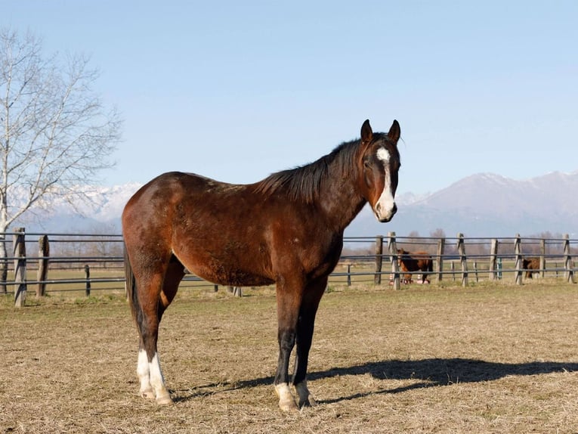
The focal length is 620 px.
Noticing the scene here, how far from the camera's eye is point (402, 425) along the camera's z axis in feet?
14.4

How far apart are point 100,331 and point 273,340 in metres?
2.95

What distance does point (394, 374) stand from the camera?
6261 mm

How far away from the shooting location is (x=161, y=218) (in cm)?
555

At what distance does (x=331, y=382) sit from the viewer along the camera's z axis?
5.93 m

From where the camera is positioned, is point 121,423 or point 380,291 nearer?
point 121,423

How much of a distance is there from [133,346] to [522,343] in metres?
5.15

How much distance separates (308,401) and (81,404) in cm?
185

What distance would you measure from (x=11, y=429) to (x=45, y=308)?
923 cm

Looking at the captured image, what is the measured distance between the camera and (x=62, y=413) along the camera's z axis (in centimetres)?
473

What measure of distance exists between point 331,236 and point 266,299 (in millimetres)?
10081

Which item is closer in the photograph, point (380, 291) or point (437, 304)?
point (437, 304)

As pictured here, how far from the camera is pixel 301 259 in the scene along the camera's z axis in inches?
198

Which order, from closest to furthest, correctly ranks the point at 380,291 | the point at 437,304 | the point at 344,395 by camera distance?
the point at 344,395 < the point at 437,304 < the point at 380,291

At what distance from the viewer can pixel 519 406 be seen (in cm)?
491

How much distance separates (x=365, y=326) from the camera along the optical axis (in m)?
10.1

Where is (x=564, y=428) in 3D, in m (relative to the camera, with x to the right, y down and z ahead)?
(1.90, 1.46, 4.26)

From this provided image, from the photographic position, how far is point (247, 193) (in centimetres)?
552

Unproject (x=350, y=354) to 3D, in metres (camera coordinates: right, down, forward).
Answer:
(0.75, 1.67, 7.50)

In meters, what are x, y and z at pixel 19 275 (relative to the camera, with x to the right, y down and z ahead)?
(-5.91, 1.28, 13.48)

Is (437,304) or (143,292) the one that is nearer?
(143,292)

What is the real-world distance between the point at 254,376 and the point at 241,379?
16 cm

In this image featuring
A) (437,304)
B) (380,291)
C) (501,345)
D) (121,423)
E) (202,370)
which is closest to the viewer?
(121,423)
